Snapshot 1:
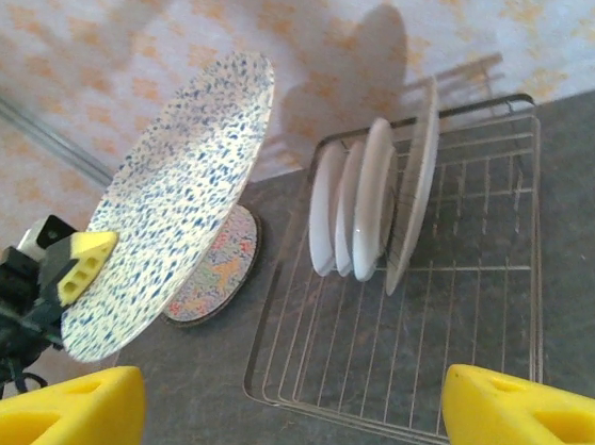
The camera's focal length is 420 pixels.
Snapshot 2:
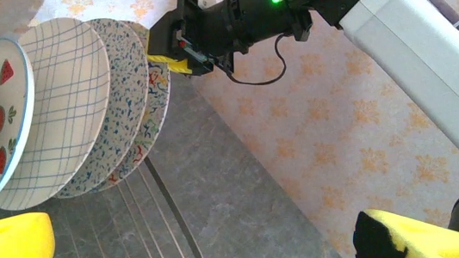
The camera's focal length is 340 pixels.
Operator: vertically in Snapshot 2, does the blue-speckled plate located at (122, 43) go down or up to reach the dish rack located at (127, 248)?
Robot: down
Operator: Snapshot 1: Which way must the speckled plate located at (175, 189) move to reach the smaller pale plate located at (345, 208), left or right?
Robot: right
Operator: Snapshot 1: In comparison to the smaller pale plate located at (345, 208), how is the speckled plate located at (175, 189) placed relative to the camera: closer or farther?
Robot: closer
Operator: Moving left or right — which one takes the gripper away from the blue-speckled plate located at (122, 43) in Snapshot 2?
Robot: right
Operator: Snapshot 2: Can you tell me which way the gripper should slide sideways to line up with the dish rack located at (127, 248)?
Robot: left
